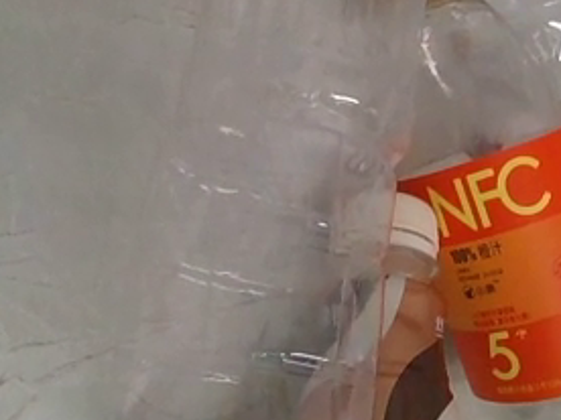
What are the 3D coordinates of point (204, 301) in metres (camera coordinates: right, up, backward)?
(-0.020, -0.024, -0.217)

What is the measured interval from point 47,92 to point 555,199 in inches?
5.85

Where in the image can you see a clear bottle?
(283, 224)

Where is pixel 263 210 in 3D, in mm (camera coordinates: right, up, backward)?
(-5, 0, -211)

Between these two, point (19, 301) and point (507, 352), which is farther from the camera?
point (507, 352)

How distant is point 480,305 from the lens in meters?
0.247

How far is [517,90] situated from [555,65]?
0.125ft

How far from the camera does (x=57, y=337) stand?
0.189 meters

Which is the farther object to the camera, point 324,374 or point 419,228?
point 419,228

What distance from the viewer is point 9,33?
0.188 m

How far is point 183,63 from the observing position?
0.222 meters

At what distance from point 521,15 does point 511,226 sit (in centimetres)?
8.6

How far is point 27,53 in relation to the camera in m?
0.190

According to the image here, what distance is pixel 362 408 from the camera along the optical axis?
0.631 ft

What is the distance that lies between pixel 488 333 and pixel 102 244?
122 millimetres

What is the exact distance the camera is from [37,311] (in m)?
0.186

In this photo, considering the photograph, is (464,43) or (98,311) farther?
(464,43)

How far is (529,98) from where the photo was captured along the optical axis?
0.250 m
